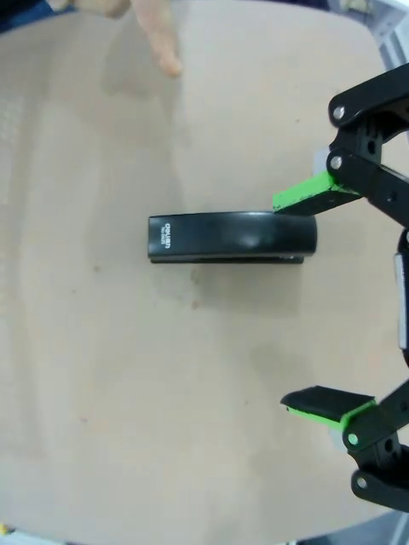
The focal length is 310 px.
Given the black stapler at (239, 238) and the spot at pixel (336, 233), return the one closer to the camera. the black stapler at (239, 238)
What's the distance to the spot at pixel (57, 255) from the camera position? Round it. 9 inches
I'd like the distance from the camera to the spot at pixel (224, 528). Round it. 9 inches
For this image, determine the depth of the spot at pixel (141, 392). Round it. 9 inches
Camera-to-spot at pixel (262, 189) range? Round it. 9 inches
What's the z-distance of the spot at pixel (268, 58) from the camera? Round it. 10 inches
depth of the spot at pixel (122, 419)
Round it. 9 inches
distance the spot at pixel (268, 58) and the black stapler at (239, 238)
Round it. 8 inches
